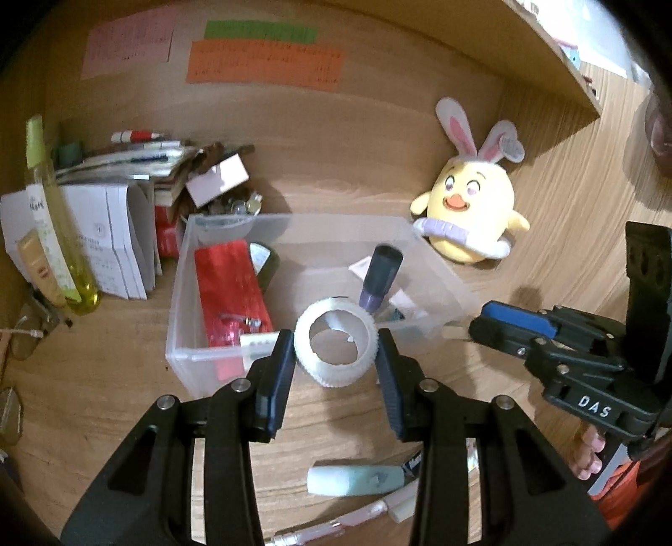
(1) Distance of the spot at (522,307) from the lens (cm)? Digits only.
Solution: 35.8
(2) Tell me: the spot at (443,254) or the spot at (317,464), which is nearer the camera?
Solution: spot at (317,464)
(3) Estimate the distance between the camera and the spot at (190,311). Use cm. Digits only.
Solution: 17.0
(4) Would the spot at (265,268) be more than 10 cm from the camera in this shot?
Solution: Yes
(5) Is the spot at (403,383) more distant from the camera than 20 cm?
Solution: No
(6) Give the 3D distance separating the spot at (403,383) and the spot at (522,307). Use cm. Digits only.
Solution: 41.0
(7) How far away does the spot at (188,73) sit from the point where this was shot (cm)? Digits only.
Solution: 21.4
